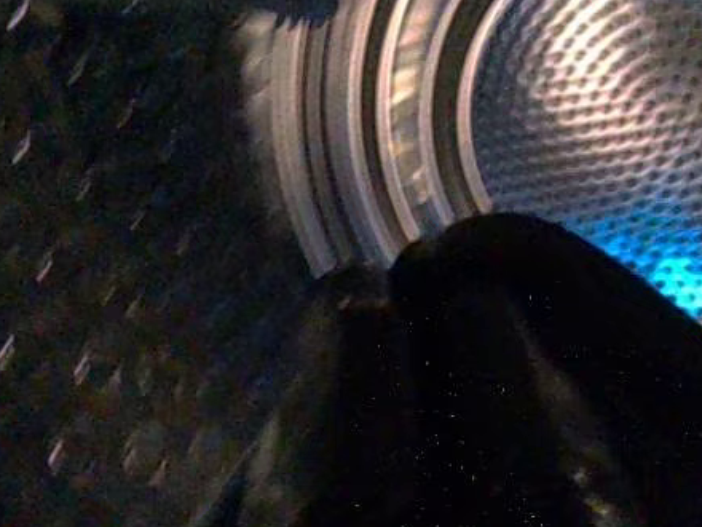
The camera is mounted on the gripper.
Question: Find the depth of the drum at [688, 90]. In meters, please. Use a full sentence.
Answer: The drum at [688, 90] is at a depth of 0.434m.

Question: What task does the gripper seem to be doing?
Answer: It seems to be reaching inside a metal drum, perhaps to load or unload a laundry machine.

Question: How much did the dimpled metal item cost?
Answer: Can't tell from the photo

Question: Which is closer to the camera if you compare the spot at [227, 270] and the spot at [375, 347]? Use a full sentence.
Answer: Weighing the spot at [227, 270] against the spot at [375, 347] for camera distance, the nearer is the spot at [375, 347].

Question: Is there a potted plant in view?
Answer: No, there is no potted plant in view.

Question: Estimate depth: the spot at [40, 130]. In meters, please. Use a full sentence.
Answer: From where the picture was taken, the spot at [40, 130] is about 0.342m away.

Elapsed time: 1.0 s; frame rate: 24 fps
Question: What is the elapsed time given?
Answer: 1.0 s

